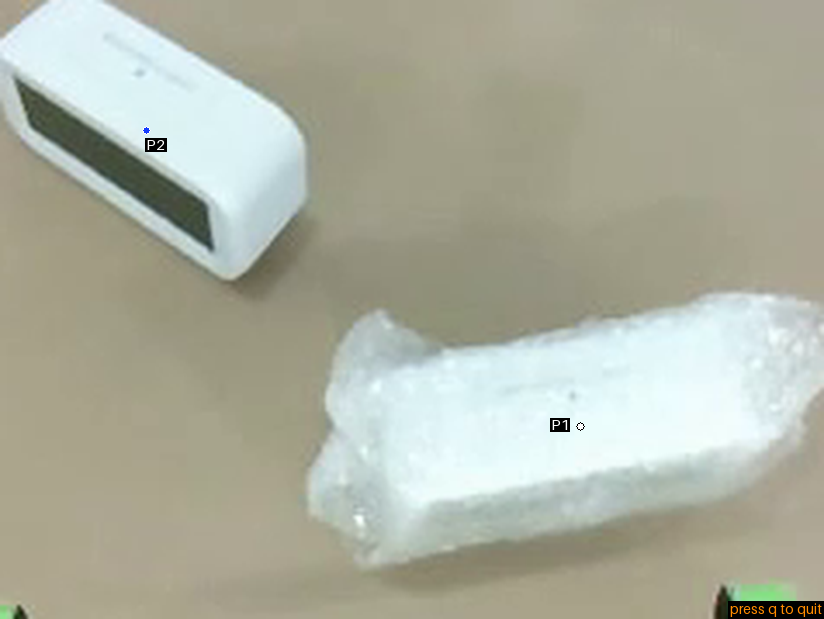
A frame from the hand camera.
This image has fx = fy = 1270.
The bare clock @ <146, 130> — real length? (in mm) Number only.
140
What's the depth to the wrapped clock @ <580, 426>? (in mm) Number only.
418
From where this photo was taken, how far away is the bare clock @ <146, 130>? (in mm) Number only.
482
